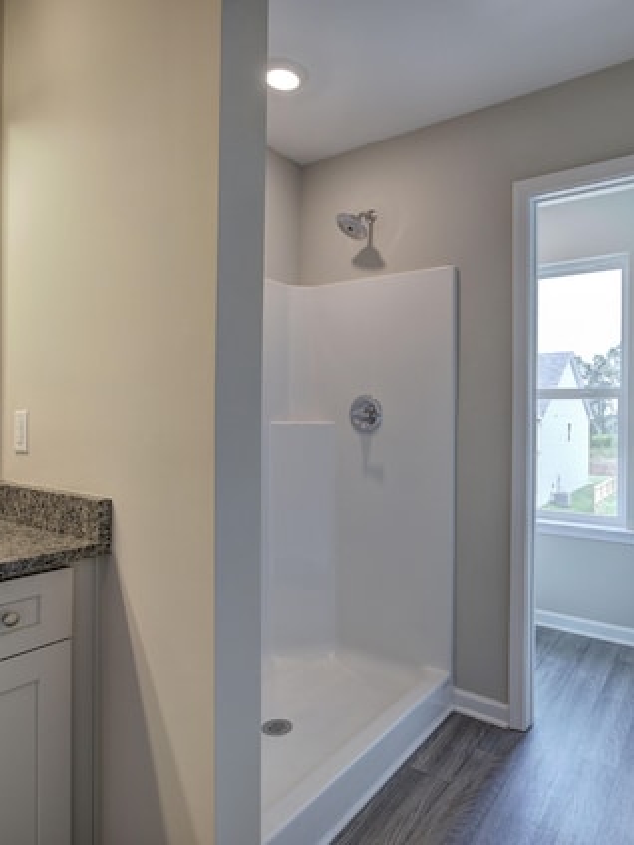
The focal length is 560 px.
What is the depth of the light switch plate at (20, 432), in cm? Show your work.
Edges: (20, 409), (20, 454)
Real span ≈ 12.8 cm
Apparent span = 454 − 409 = 45 px
Depth = focal length × real span ÷ apparent span = 560 × 12.8 ÷ 45 = 159.3 cm
